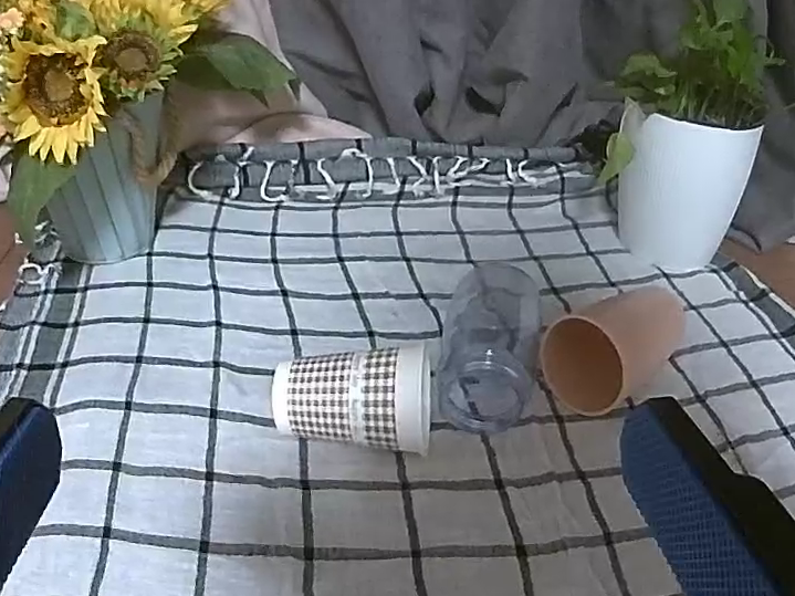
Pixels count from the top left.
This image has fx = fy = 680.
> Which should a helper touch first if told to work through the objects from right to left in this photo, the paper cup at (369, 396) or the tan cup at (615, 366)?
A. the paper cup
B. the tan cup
B
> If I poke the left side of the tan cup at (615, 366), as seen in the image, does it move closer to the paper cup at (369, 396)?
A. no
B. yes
A
